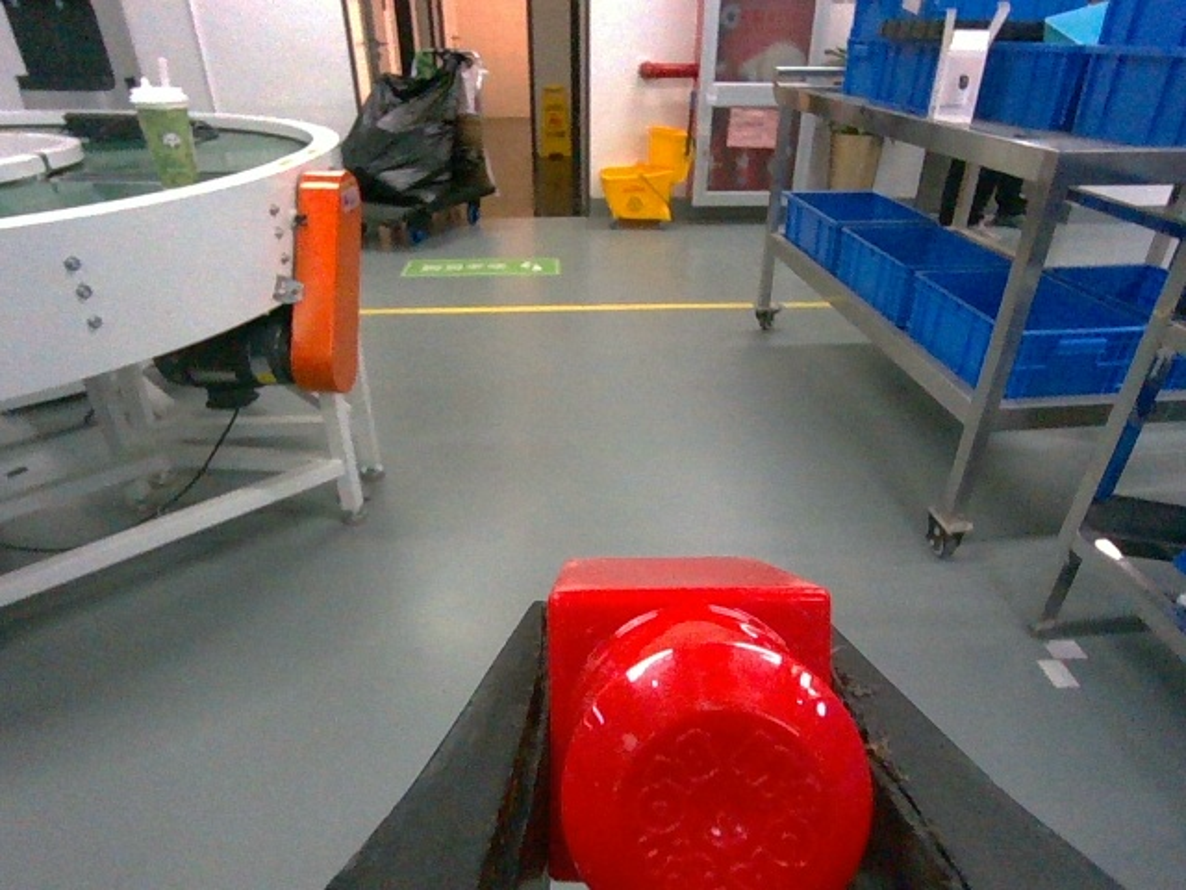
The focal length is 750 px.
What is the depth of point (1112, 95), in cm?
153.1
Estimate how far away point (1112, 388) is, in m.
1.618
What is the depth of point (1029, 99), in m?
1.727
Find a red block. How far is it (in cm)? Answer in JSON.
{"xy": [693, 731], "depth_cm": 6.3}
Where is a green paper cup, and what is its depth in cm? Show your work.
Position in the image: (164, 134)
Edge pixels: (143, 131), (187, 117)
Size in pixels = √((187 - 143)² + (131 - 117)²) = 46 px
Real size ≈ 7.7 cm
Depth = focal length × real size / size in pixels = 750 × 7.7 / 46 = 125.5 cm
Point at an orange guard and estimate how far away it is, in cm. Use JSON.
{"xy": [327, 282], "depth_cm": 146.1}
